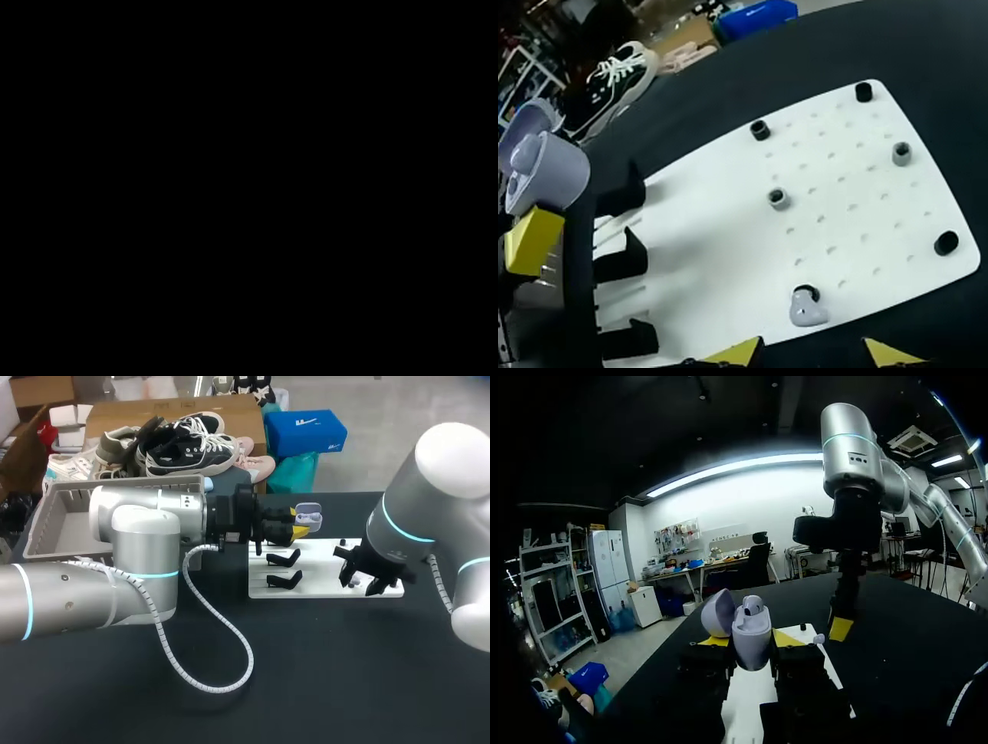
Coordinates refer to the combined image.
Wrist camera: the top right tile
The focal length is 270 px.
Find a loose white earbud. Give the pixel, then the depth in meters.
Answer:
[805,308], 0.103 meters

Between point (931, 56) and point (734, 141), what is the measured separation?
19.2 centimetres

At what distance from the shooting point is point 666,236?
0.201m

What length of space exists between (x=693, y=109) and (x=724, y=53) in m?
0.097

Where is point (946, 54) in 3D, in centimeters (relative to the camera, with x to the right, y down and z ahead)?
(17.3, -13.5, 18.0)

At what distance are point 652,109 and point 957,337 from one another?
1.211 feet

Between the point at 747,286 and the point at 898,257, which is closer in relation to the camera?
the point at 898,257

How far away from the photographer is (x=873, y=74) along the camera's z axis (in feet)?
0.654

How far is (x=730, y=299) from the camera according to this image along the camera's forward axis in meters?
0.154

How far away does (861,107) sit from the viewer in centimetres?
17.7

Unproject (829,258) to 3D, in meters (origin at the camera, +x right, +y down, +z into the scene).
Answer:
(0.047, 0.040, 0.138)

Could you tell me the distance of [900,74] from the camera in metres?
0.188

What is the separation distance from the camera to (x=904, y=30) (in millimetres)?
216

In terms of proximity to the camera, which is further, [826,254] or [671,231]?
[671,231]

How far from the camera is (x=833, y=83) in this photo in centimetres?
21.0

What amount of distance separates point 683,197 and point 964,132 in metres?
0.214

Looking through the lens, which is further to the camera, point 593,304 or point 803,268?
point 593,304

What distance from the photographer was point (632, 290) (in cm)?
19.6
